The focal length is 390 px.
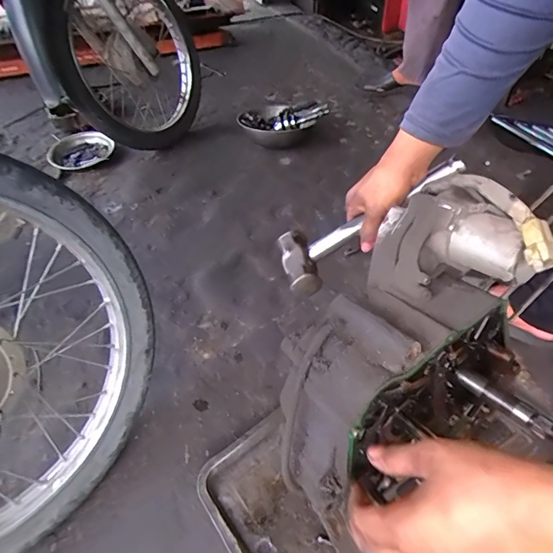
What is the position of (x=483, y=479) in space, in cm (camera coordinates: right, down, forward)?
(11.7, 11.5, 22.4)

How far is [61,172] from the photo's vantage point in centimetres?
125.4

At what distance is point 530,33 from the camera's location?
376 mm

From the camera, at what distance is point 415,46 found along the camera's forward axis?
140.4 cm

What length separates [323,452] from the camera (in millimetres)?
341

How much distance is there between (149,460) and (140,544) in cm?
11.5

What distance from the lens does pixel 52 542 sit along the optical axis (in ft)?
1.817

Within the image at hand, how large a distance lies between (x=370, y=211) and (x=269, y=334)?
38.9cm

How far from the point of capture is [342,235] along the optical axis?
53.5cm

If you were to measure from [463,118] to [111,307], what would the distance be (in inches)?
20.75

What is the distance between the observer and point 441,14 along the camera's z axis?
1.247 meters

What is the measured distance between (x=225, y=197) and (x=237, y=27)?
5.083ft

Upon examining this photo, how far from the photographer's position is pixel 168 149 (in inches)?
50.80

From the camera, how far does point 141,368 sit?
628mm

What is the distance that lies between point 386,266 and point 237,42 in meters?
2.113

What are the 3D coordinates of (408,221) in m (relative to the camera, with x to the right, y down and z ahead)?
(0.125, -0.051, 0.372)

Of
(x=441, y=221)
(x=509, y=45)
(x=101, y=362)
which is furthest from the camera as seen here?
(x=101, y=362)

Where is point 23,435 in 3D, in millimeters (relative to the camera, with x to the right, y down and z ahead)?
(-433, 272, 676)

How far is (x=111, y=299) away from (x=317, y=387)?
1.247 ft

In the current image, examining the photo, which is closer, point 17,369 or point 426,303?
point 426,303

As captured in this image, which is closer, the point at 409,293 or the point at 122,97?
the point at 409,293

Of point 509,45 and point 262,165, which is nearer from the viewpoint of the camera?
point 509,45

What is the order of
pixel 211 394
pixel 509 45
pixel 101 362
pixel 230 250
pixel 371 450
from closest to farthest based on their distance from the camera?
1. pixel 371 450
2. pixel 509 45
3. pixel 101 362
4. pixel 211 394
5. pixel 230 250
